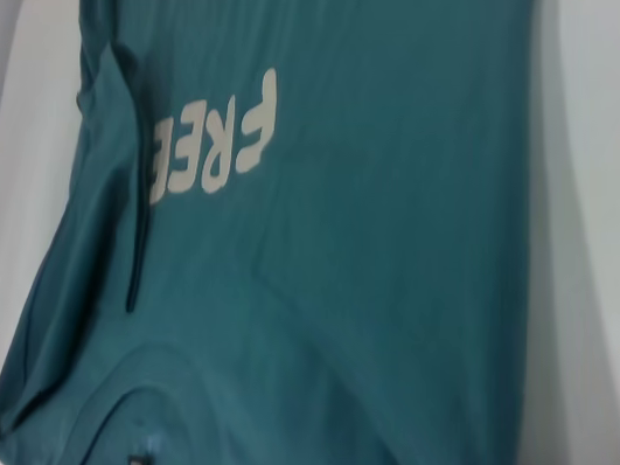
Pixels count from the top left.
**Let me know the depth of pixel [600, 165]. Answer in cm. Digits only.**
20.5

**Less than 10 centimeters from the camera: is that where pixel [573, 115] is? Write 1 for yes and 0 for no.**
0

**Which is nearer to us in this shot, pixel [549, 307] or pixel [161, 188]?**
pixel [549, 307]

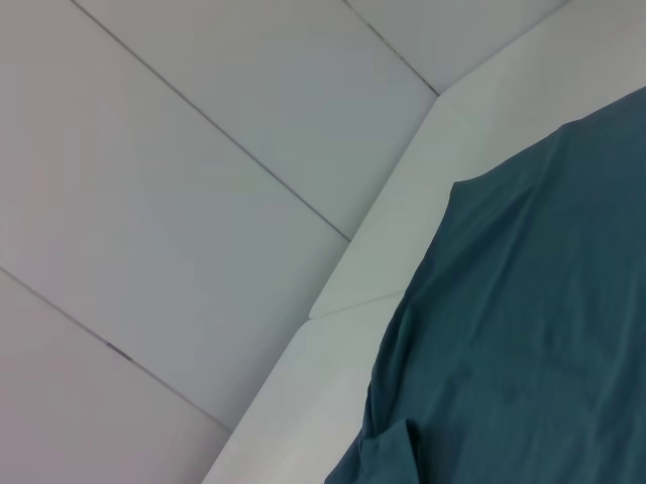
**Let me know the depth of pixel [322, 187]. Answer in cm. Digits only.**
113.2

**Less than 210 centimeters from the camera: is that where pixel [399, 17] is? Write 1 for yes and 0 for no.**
1

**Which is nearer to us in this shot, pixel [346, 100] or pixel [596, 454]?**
pixel [596, 454]

